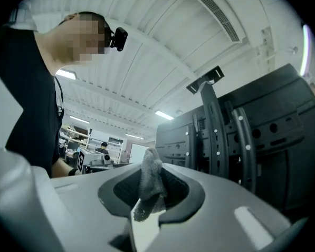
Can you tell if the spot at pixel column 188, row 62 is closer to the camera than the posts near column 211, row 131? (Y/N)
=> N
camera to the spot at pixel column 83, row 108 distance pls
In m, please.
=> roughly 2.619m
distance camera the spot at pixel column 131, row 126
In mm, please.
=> roughly 3921mm
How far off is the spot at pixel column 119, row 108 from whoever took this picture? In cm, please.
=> roughly 283.5cm
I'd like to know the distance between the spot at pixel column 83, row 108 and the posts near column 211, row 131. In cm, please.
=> roughly 418.4cm
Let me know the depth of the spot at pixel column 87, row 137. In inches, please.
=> roughly 145.4in
